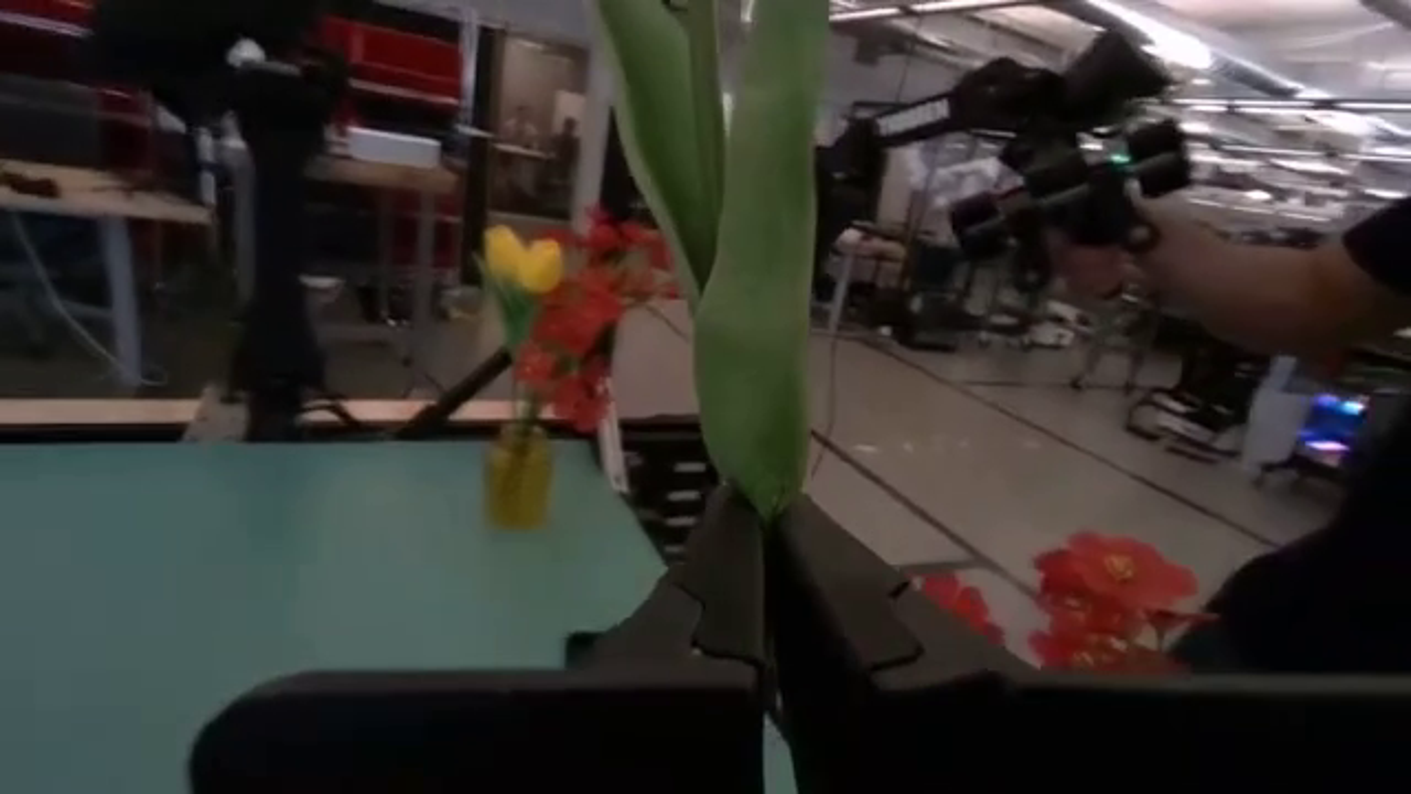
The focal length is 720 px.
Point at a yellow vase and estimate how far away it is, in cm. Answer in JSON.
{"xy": [521, 477], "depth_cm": 75.7}
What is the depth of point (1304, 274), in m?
0.646
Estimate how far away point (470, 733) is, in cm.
3.6
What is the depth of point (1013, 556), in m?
2.666
